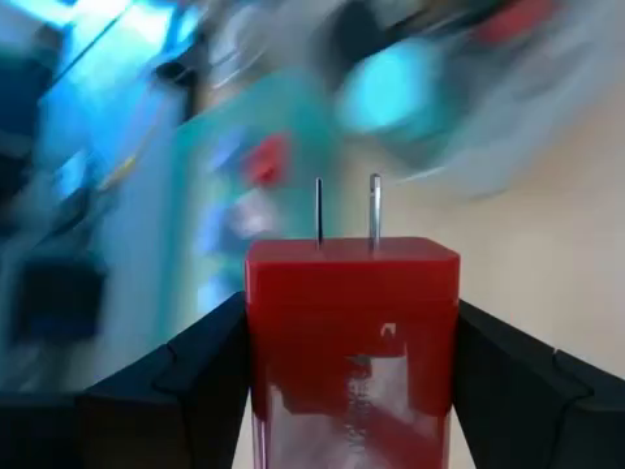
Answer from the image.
<question>How far is pixel (11, 373) from where the picture was taken, in m?</question>
<answer>~2.602m</answer>
<question>Tell me how far it is between pixel (31, 34) and pixel (11, 373). Use m.</question>
<answer>~2.821m</answer>
<question>Let me know the depth of pixel (501, 282). Use m.</question>
<answer>~0.255m</answer>
<question>What's the camera's distance to pixel (320, 133), in m?</question>
<answer>~0.347m</answer>
